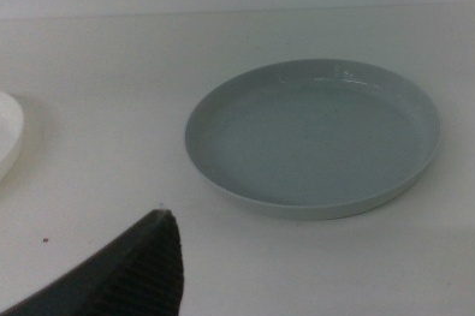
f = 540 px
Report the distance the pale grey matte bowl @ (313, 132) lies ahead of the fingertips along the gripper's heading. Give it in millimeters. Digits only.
277

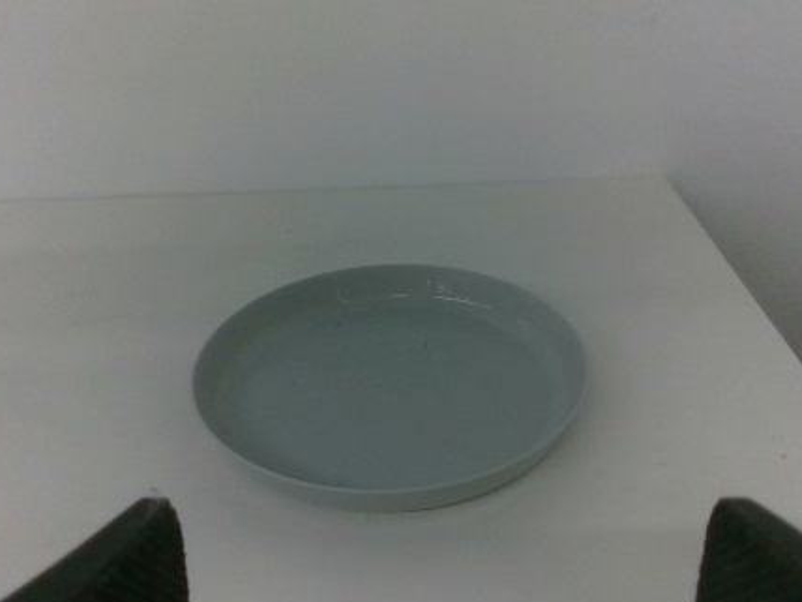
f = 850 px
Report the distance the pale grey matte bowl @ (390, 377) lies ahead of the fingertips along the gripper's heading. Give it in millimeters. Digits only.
278

